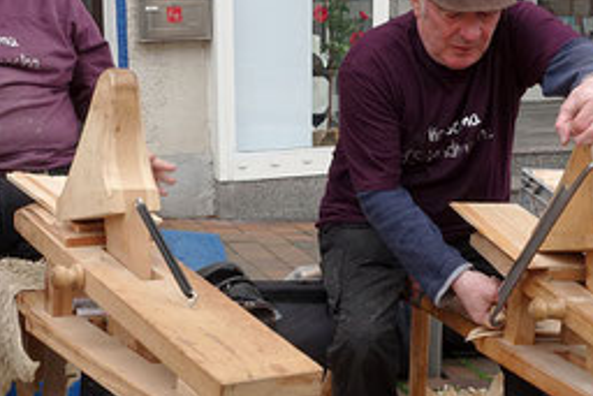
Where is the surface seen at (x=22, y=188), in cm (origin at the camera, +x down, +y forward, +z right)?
(-2, 245, -66)

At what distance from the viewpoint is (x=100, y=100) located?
6.75 ft

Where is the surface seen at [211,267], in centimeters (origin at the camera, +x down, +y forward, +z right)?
(21, 314, -26)

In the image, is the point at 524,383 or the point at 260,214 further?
the point at 260,214

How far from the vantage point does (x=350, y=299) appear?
113 inches

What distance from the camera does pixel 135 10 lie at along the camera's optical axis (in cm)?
608

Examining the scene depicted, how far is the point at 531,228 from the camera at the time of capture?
246cm

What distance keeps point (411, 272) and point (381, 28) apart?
2.41 ft

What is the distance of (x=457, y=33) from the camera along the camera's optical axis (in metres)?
2.72

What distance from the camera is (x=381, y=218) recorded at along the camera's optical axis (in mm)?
2732

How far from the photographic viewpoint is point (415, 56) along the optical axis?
288 cm

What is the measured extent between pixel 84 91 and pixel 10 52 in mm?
277

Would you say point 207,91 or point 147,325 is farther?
point 207,91

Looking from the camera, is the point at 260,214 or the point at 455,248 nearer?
the point at 455,248

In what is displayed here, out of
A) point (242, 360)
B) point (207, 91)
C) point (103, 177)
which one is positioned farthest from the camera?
point (207, 91)

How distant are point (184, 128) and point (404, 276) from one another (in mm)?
3588

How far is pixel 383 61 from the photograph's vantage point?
9.37 ft

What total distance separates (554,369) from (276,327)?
1.29m

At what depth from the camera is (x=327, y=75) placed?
680 cm

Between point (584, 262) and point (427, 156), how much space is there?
0.77 metres

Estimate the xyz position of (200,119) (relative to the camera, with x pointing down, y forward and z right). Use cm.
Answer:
(-48, 637, -59)

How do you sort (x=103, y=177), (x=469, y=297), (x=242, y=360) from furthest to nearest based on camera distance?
(x=469, y=297) > (x=103, y=177) > (x=242, y=360)

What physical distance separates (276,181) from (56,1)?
11.9 feet
